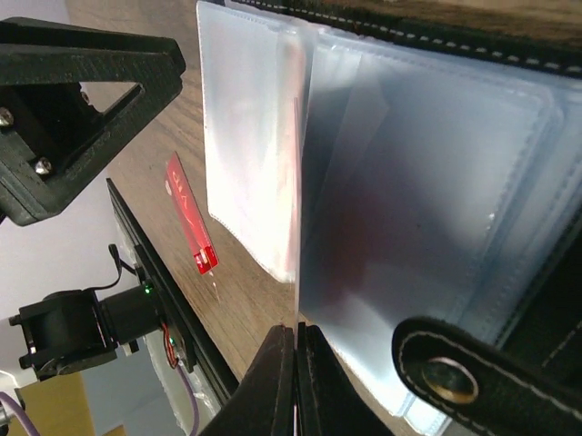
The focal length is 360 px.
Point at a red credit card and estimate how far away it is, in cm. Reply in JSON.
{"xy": [178, 188], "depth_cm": 26.4}
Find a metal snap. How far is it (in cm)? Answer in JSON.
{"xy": [446, 376], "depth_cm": 6.4}
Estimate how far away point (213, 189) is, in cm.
16.9
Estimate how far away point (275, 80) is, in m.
0.11
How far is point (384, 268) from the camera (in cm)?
9.4
